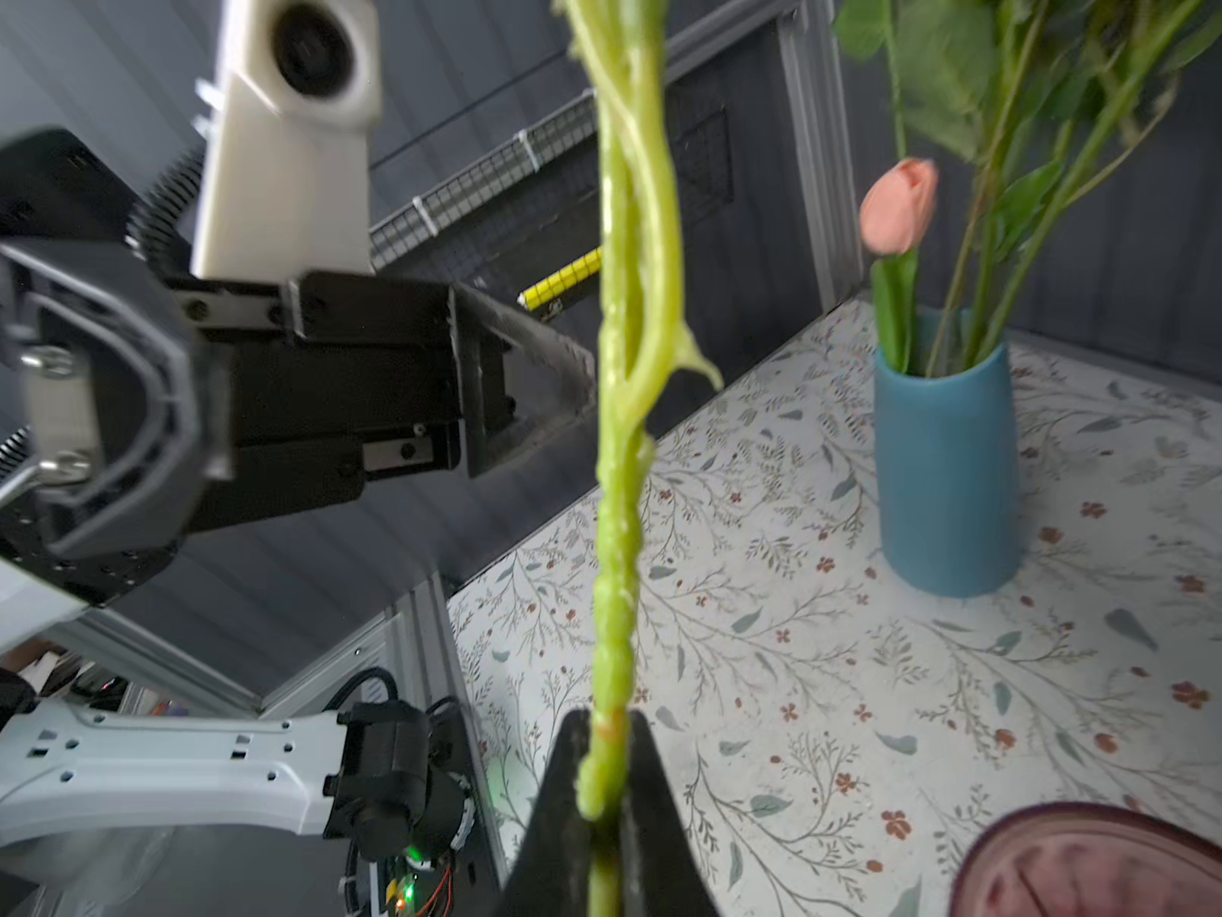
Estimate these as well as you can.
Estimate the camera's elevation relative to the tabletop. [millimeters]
About 451mm.
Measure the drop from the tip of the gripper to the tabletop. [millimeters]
About 360mm.
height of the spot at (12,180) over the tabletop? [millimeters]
About 485mm.
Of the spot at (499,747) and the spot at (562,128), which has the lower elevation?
The spot at (499,747).
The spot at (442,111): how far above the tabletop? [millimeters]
About 431mm.
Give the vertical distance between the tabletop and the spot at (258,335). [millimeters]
About 423mm.
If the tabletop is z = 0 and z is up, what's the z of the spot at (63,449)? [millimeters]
About 432mm.
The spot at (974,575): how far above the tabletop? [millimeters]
About 35mm.
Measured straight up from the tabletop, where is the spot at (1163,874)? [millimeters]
About 212mm.
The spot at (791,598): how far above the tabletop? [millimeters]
About 0mm.
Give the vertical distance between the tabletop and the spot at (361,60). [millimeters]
About 464mm.
